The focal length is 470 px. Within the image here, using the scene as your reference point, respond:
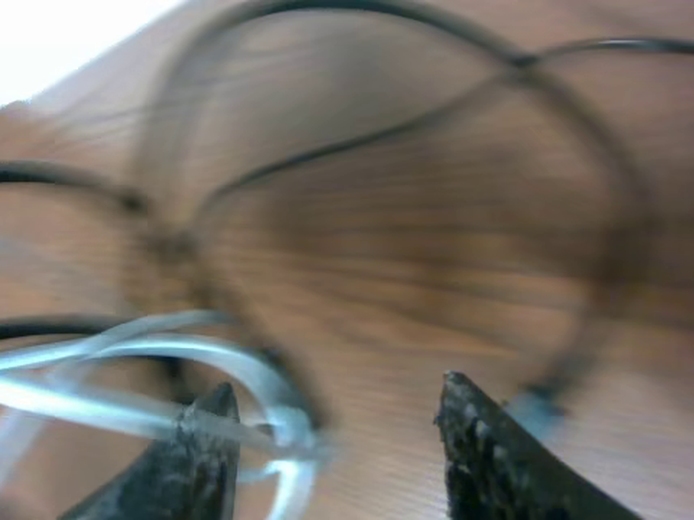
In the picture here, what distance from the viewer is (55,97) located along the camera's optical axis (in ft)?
2.126

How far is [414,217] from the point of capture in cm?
25.0

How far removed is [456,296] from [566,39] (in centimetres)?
13.5

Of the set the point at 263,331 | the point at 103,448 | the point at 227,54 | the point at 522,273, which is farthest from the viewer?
the point at 227,54

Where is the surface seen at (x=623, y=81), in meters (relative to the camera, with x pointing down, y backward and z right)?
(-0.078, -0.208, 0.121)

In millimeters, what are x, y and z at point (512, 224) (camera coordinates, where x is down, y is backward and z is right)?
(-16, -219, 76)

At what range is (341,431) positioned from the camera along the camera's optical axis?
23.9 cm

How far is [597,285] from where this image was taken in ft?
0.629

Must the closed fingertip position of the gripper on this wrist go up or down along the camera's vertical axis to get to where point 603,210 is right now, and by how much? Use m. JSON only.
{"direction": "up", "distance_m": 0.055}

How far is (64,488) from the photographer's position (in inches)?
14.56

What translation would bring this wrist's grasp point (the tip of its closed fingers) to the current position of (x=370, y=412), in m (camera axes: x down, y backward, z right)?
(0.041, -0.138, 0.016)

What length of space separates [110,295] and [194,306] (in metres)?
0.124

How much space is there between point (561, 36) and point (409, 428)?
0.662ft

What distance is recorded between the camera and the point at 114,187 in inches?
18.26

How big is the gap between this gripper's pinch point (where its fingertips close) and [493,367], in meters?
0.131

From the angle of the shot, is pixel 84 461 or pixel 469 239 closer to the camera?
pixel 469 239

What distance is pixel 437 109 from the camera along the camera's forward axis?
261 millimetres

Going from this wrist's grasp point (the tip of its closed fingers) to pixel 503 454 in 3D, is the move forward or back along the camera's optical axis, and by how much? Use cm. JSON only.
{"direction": "back", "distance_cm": 3.0}

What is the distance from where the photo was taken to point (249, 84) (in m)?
0.373

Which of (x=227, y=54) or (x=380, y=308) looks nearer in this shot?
(x=380, y=308)

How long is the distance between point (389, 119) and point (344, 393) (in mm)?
159

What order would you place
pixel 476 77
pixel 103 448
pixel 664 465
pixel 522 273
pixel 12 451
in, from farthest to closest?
pixel 12 451 → pixel 103 448 → pixel 476 77 → pixel 522 273 → pixel 664 465

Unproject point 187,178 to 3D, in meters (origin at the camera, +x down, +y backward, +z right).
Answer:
(-0.069, -0.389, -0.134)

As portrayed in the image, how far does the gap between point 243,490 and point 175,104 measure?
34.4 cm

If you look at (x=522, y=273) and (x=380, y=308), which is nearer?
(x=522, y=273)

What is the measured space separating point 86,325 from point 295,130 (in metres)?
0.271

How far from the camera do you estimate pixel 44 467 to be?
39.6 centimetres
